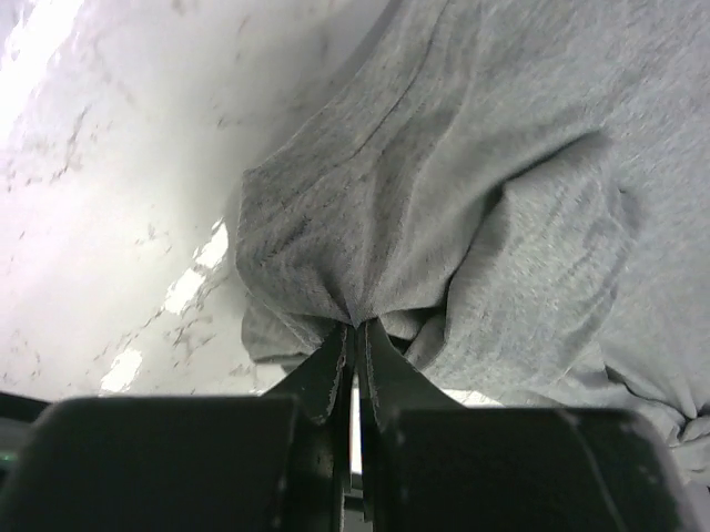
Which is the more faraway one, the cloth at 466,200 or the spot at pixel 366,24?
cloth at 466,200
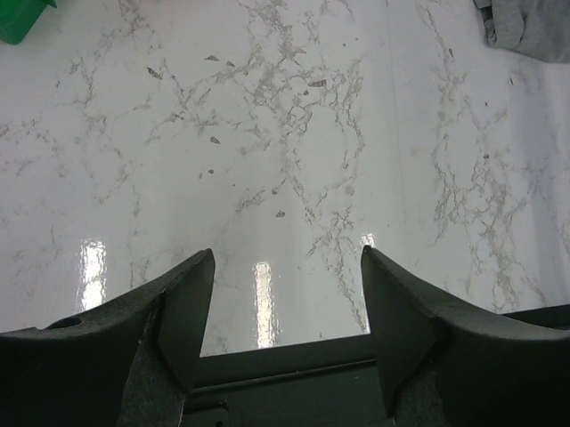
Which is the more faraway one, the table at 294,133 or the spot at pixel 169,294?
table at 294,133
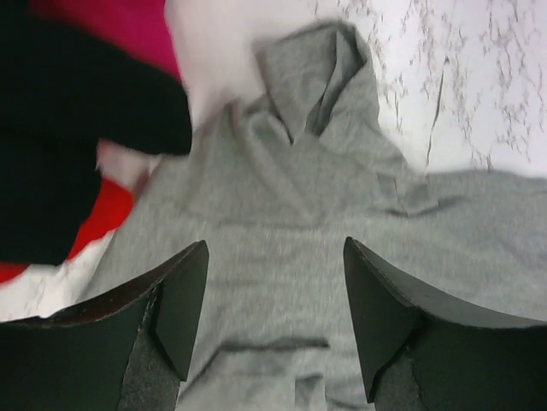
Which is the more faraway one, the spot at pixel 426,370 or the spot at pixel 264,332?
spot at pixel 264,332
